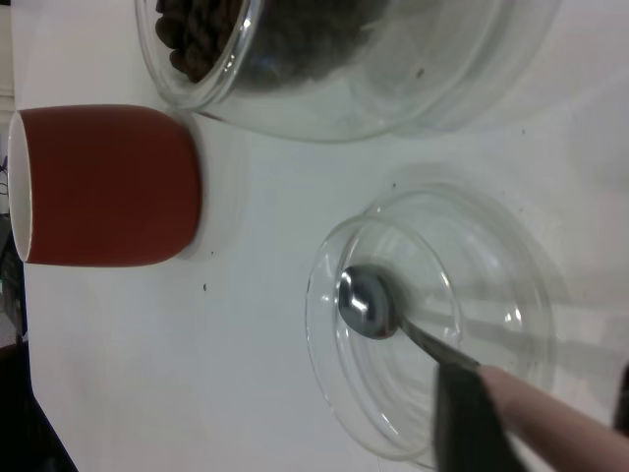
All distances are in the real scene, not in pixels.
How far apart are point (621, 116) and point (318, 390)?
165 millimetres

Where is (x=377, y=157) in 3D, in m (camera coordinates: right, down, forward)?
(0.025, -0.030, 0.215)

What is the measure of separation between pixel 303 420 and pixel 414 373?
8.2 cm

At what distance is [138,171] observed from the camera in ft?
1.037

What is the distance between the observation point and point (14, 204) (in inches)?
13.70

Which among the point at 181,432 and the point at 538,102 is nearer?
the point at 538,102

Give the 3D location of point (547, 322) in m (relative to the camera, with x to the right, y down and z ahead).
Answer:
(0.065, 0.022, 0.163)

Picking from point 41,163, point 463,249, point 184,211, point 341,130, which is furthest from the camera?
point 184,211

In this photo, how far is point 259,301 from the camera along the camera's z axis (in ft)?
0.971

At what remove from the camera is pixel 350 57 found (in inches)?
6.20

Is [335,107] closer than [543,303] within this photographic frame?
No

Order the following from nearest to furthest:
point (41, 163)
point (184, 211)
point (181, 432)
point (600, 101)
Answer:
1. point (600, 101)
2. point (41, 163)
3. point (184, 211)
4. point (181, 432)

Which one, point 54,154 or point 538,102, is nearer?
point 538,102

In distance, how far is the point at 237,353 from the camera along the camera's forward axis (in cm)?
32.1

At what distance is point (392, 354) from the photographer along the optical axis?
8.54 inches

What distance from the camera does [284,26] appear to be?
131mm

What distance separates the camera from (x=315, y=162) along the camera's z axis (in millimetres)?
247

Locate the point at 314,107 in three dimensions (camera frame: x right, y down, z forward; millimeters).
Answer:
(2, -55, 245)

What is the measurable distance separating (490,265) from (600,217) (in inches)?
1.42

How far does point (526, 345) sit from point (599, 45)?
81 millimetres

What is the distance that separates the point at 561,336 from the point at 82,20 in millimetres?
510

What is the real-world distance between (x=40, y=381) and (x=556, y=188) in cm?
84.4

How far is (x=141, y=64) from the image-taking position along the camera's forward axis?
412 millimetres
